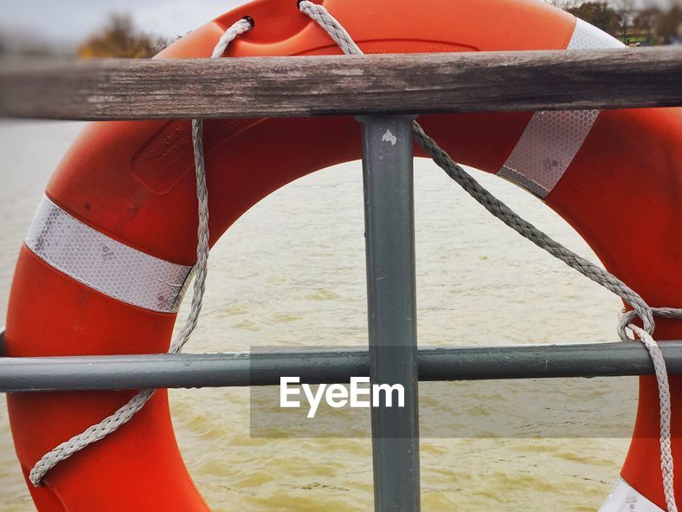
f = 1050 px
Tell me the distance from the viewpoint to the white reflective stripe on life ring @ [553, 132]. About 96.0 cm.
Depth estimate for the vertical metal post, please. About 90.0 cm.
Need the closer of the spot at pixel [101, 230] and the spot at pixel [356, 93] to the camera. The spot at pixel [356, 93].
What's the z-distance of the spot at pixel [64, 476] from the camera? About 101.5 cm.
How much distance separates the camera from the spot at pixel [542, 85]? About 83.8 cm.
Now find how far the white reflective stripe on life ring @ [553, 132] is from the vertical metal post @ [393, 430]. About 31.1 cm.
